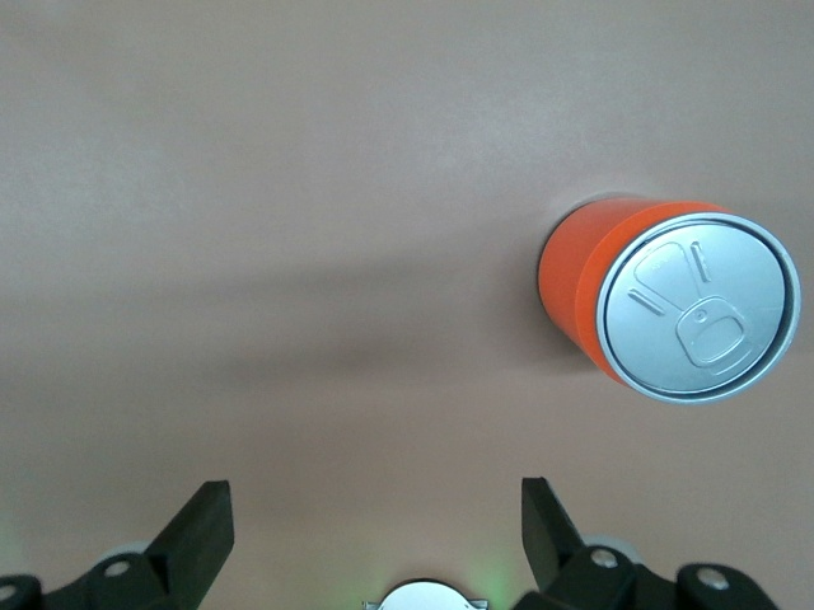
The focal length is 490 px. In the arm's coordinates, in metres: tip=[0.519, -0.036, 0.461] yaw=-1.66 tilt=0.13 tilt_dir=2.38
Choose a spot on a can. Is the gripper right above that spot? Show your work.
Can: pixel (677, 292)
Spot straight below the gripper: (428, 274)
Offset right in the picture ≈ 0.212 m
Offset up in the picture ≈ 0.016 m (as if seen from straight overhead; perspective puts the point's pixel below the landing spot)
Picture right, in the arm's axes = (cos(yaw), sin(yaw)) = (cos(-1.66), sin(-1.66)) = (-0.089, -0.996)
Picture up, in the arm's axes = (-sin(yaw), cos(yaw)) = (0.996, -0.089)
Move = offset right × picture right + offset up × picture up = 0.212 × (-0.089, -0.996) + 0.016 × (0.996, -0.089) = (-0.003, -0.213) m
Goal = tip + move = (0.519, -0.036) + (-0.003, -0.213) = (0.516, -0.249) m
Length of the move = √((-0.003)² + (-0.213)²) = 0.213 m
Lined up (within 0.02 m)? 0.213 ≥ 0.02, so no
